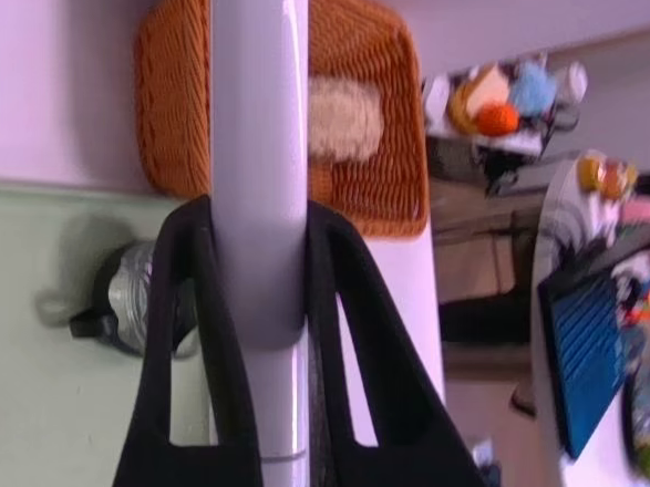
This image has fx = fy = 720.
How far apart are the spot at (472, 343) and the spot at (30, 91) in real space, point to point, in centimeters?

approximately 121.6 cm

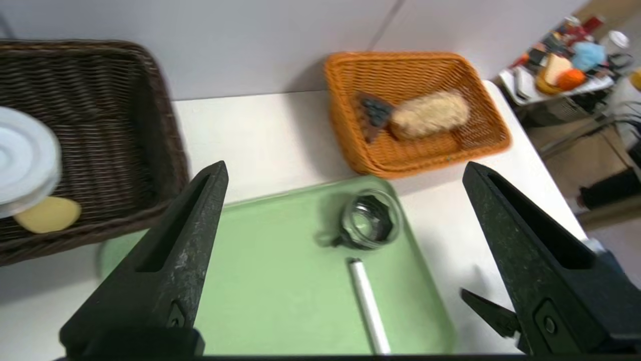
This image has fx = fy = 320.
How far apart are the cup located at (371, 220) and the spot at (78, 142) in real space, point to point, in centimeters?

approximately 37.9 cm

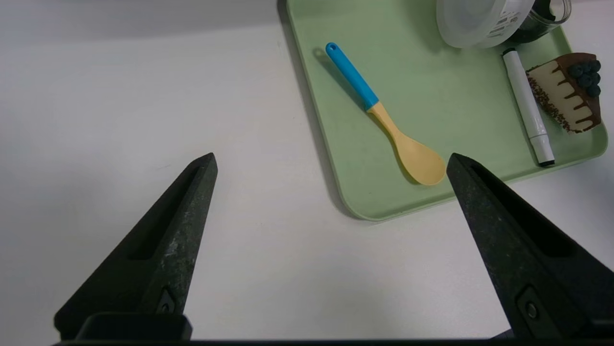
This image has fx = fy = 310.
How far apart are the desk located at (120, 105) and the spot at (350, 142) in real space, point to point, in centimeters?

approximately 21.8 cm

